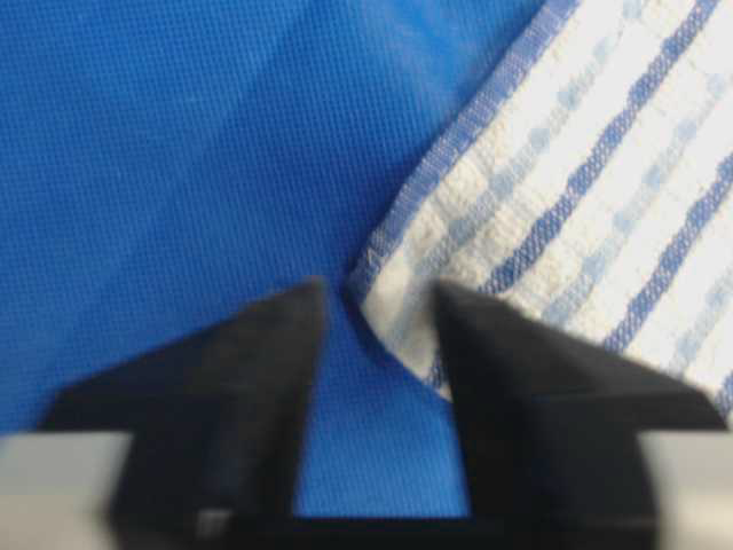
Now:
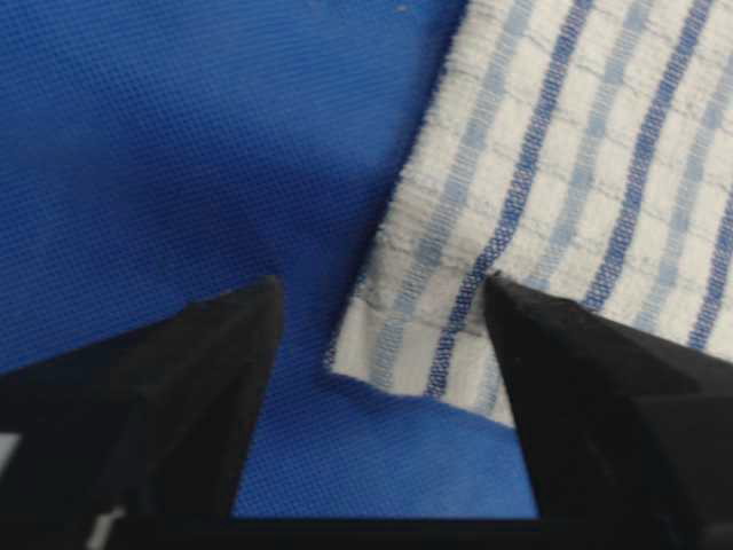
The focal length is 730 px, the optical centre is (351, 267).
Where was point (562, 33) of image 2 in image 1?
out of view
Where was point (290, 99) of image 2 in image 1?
out of view
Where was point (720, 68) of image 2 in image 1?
out of view
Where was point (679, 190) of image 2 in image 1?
out of view
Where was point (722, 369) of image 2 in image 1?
on the gripper
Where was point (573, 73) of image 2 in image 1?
out of view
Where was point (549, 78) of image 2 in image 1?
out of view
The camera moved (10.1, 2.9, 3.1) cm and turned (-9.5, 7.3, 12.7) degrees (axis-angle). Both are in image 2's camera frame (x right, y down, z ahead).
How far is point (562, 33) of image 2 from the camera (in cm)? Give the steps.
In image 1: out of view, so can't triangulate
Depth by eye ≈ 16.3 cm
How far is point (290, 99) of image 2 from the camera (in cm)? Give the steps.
In image 1: out of view, so can't triangulate
Depth by eye ≈ 15.3 cm
